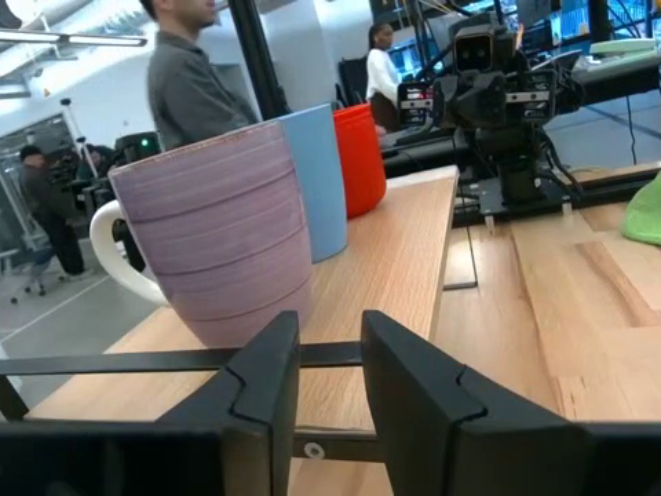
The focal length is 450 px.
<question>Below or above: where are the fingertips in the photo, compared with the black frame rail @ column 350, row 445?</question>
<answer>Above.</answer>
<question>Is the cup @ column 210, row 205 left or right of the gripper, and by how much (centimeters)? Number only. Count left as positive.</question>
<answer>+4.6</answer>
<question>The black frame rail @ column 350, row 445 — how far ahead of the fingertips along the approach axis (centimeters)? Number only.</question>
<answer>2.5</answer>
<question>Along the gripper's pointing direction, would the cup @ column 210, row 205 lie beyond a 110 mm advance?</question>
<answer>No.</answer>
